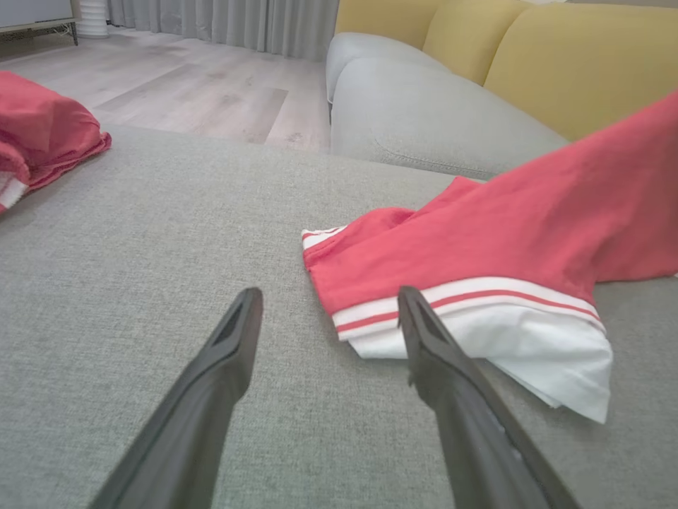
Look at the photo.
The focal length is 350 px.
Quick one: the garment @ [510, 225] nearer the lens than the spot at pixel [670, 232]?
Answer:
yep
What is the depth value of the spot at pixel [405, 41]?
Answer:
2.465 metres
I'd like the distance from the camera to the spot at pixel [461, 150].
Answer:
0.618 metres
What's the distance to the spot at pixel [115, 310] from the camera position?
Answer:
0.171 metres
